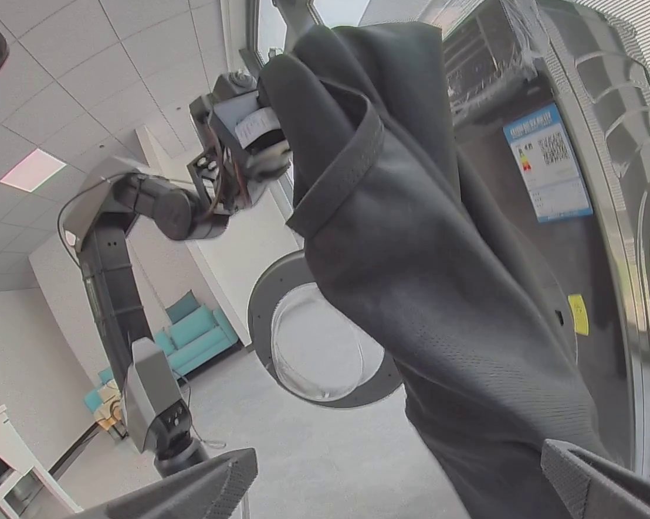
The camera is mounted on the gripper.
Where along the depth axis is the point at <334, 366>, counting from the camera?
~0.76 meters.
What is the distance between the camera and the point at <264, 319>?
~0.81 meters.
The point at <192, 350> or the point at <175, 57>: which one is farther away from the camera?
The point at <192, 350>.
Could you figure out which of the point at <364, 457> and the point at <241, 38> is farther away?
The point at <241, 38>.
Any idea how far the point at <364, 457> is from the point at <264, 319>?
~0.59 meters.
The point at <192, 65> — depth?
~3.06 meters.
Length of the straight line joining the point at <334, 366> and the point at <192, 350>?
~4.04 meters.
